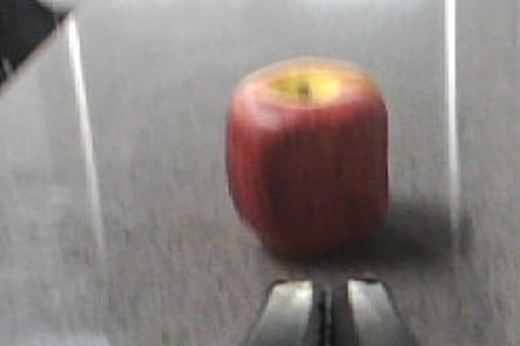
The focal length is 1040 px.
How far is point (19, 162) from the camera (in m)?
0.529
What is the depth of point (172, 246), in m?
0.435
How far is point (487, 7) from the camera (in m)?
0.776
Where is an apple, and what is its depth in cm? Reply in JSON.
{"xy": [305, 118], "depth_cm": 40.0}
